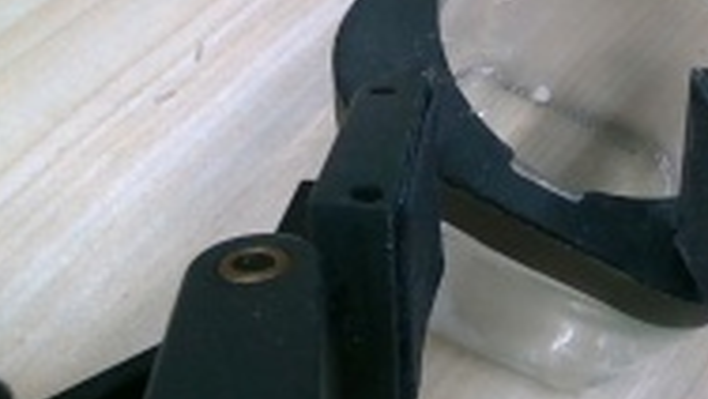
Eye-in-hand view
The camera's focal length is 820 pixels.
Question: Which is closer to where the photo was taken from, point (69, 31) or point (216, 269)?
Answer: point (216, 269)

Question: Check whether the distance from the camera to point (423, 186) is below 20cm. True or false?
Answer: true

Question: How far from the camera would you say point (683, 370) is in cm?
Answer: roughly 18.0cm

